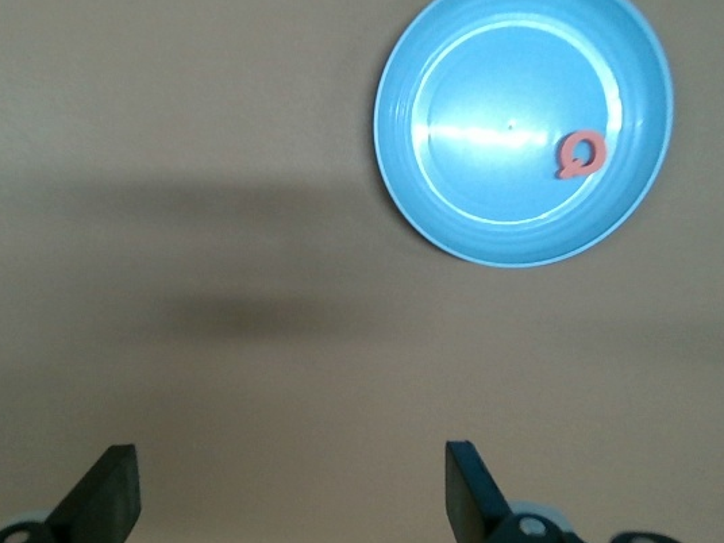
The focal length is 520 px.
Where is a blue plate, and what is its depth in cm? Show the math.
Location: (523, 104)
Edges: (414, 224), (633, 6)
Apparent size = √((633 − 414)² + (224 − 6)²) = 309 px
Physical size ≈ 19.7 cm
Distance = focal length × physical size / apparent size = 520 × 19.7 / 309 = 33.2 cm
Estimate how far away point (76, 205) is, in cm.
39.8
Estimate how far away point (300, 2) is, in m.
0.365
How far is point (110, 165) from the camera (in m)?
0.392
